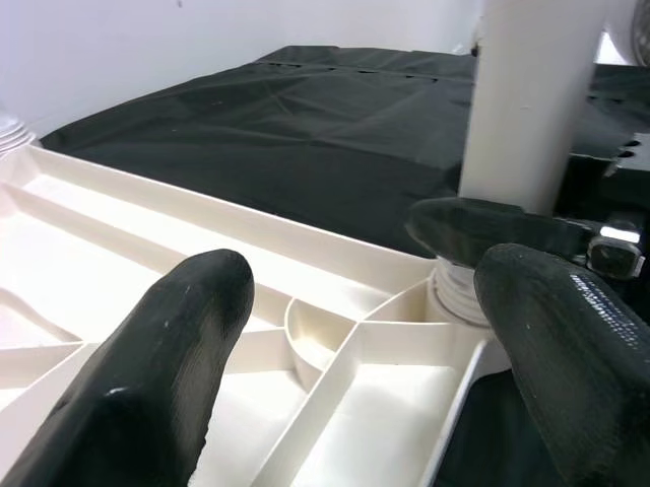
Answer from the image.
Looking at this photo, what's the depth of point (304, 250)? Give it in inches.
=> It's roughly 10.2in from the lens.
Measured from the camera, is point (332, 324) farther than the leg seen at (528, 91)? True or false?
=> True.
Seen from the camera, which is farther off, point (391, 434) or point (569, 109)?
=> The more distant is point (391, 434).
